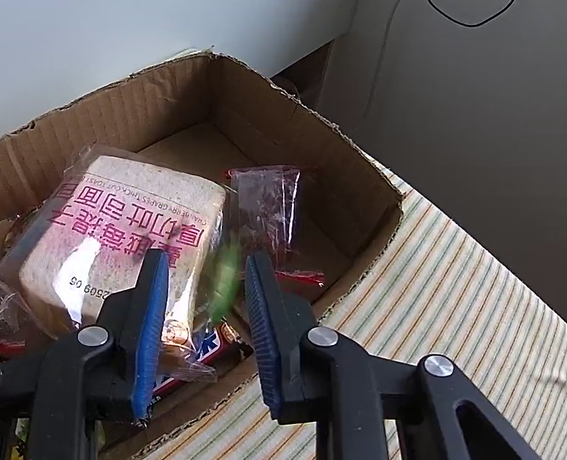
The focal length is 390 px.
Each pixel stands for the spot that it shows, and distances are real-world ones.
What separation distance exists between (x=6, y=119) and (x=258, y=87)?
19.2 cm

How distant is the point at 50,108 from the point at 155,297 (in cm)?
25.1

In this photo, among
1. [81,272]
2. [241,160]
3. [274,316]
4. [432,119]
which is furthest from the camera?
[432,119]

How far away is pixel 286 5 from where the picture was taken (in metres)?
0.434

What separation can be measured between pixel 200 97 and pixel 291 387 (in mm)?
228

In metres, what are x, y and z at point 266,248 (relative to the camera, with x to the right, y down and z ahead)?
(-0.009, 0.010, 0.205)

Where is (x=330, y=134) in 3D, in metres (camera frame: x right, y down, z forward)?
(0.027, -0.052, 0.213)

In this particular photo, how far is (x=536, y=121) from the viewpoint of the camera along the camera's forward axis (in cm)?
50.3

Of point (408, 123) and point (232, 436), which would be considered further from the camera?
point (408, 123)

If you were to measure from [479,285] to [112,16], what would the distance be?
344 mm

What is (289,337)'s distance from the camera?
8.8 centimetres

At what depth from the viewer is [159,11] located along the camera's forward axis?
0.286 meters

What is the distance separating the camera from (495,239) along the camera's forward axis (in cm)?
68.1

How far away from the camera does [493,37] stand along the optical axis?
0.470 m

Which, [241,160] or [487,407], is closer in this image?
[487,407]

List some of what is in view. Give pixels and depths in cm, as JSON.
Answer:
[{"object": "dark-fruit bag", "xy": [264, 201], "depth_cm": 20.7}, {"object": "striped cloth", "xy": [485, 353], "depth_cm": 22.8}, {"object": "wrapped bread loaf", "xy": [125, 233], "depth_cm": 16.4}]

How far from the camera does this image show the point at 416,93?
24.21 inches

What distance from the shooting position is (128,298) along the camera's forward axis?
0.092m
